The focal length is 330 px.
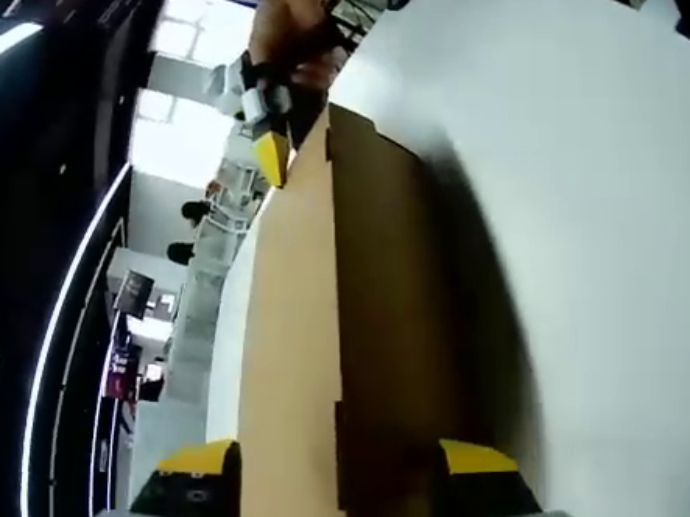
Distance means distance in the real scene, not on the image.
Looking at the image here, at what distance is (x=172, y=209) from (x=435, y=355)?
258.94 inches

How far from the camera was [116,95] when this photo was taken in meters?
3.595

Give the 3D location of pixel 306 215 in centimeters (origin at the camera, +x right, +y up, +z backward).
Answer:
(-2.5, 2.8, -20.8)

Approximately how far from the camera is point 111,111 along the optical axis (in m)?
3.650

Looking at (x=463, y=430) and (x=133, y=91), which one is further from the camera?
(x=133, y=91)

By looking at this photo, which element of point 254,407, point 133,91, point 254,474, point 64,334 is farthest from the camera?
point 133,91

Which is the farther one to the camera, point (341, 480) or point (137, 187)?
point (137, 187)

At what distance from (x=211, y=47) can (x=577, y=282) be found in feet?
18.159

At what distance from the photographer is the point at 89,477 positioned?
3.269 m

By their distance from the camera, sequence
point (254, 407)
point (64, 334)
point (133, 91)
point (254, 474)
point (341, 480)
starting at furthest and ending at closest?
point (133, 91)
point (64, 334)
point (254, 407)
point (254, 474)
point (341, 480)

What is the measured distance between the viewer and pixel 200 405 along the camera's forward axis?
0.951 meters

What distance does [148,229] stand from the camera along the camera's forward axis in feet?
18.955

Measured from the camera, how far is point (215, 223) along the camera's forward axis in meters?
3.147

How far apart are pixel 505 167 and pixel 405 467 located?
0.607 feet

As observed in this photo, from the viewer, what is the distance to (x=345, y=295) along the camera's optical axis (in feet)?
0.456

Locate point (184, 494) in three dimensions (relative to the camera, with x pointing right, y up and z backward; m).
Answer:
(-0.044, -0.064, -0.064)

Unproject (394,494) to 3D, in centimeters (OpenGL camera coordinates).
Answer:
(2.0, -8.6, -9.7)

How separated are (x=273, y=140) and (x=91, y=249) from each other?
18.754ft

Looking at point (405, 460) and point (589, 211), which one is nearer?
point (405, 460)

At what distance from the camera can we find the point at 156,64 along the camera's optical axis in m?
3.958

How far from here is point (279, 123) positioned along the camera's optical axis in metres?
0.282

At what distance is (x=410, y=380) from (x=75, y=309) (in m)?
5.663

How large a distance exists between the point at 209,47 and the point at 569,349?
5.569 meters
